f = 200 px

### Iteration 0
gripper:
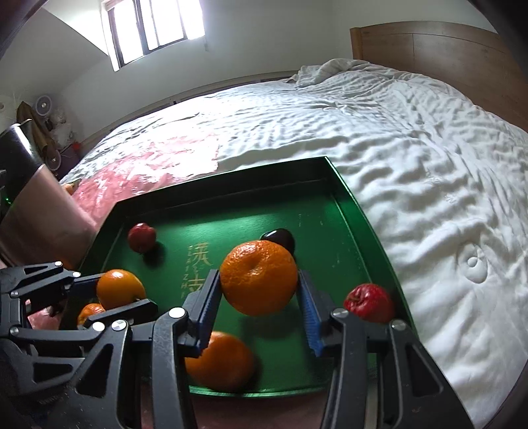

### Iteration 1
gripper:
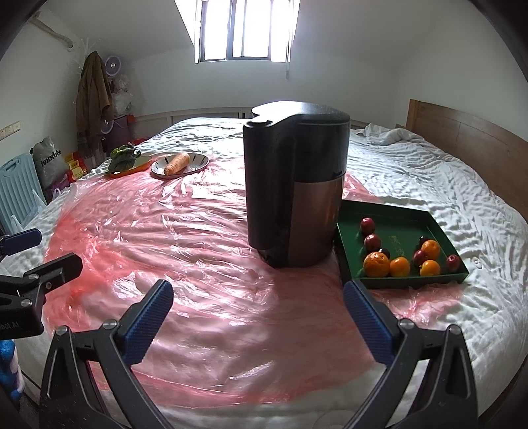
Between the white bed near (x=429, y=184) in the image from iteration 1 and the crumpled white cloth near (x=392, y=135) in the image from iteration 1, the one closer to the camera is the white bed.
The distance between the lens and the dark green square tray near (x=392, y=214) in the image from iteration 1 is 42.4 cm.
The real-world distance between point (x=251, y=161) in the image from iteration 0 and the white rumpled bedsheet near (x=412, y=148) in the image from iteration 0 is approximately 25.7 cm.
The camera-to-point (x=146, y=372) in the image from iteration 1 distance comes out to 13.7 cm.
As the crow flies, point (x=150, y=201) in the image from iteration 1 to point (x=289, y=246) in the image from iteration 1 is 33.8 cm.
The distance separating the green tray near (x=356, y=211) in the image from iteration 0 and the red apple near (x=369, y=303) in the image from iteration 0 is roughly 8.6 cm.
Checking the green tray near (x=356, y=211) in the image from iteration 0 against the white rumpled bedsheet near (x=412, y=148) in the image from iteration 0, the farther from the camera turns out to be the white rumpled bedsheet.
